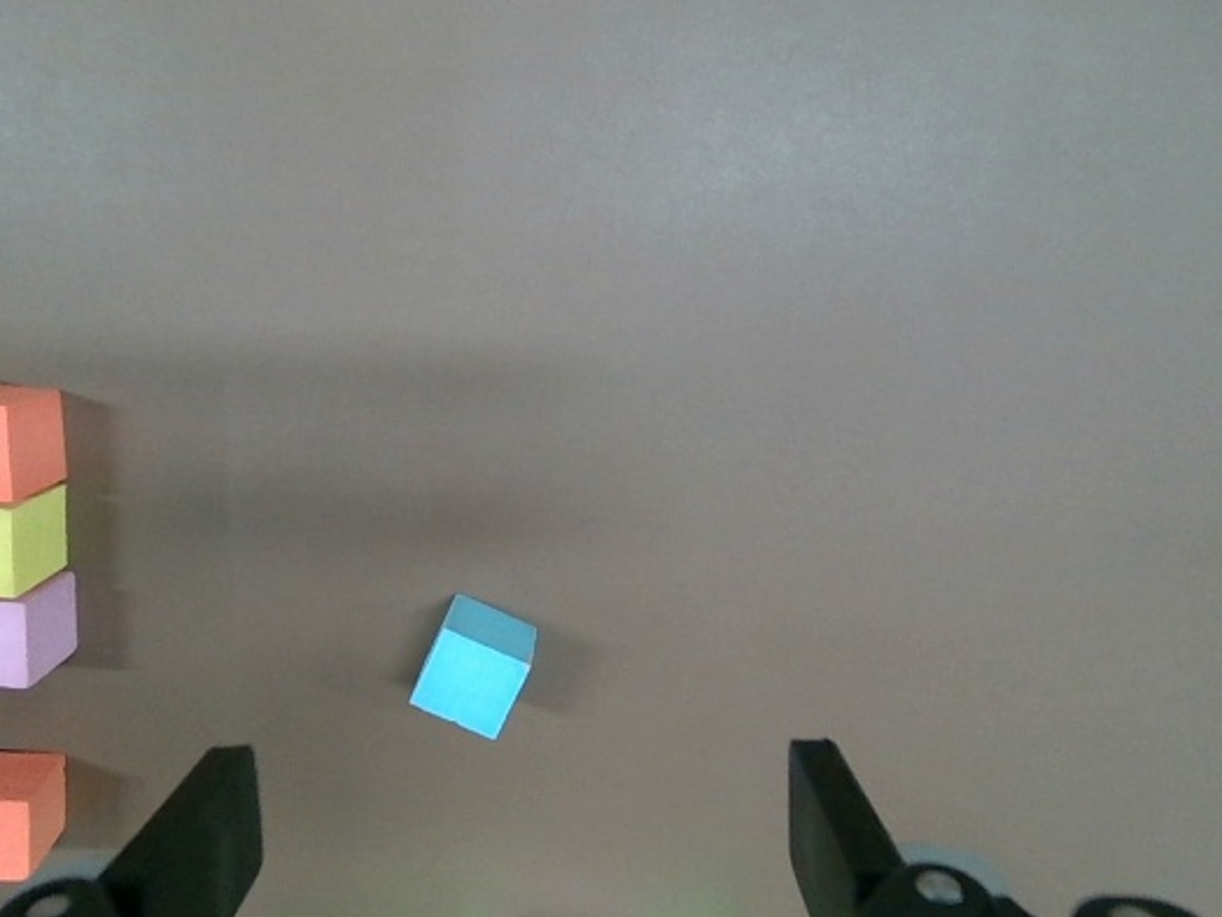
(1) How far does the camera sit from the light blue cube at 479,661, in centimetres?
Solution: 57.2 cm
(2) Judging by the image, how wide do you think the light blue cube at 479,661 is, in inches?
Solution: 2.4 in
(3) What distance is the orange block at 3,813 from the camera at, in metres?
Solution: 0.601 m
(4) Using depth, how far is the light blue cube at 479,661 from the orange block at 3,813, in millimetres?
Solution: 344 mm
